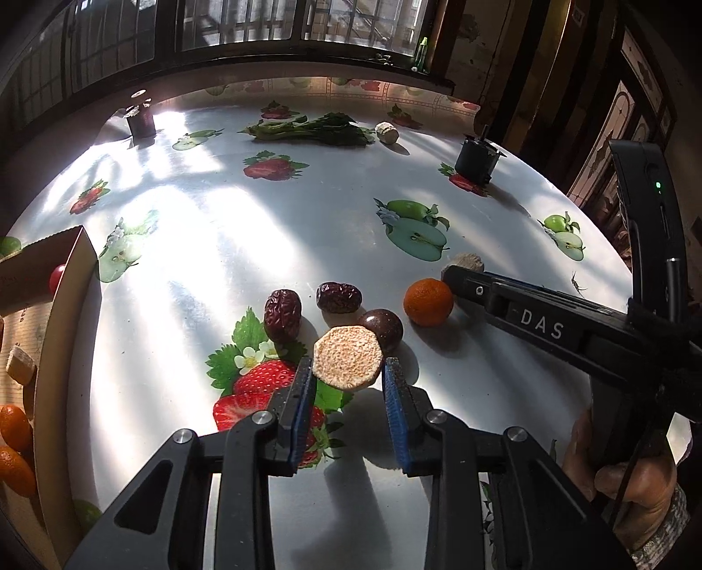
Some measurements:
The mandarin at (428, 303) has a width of 3.1 centimeters.
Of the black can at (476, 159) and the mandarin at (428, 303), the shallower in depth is the mandarin.
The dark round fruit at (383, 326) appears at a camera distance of 14.7 centimeters.
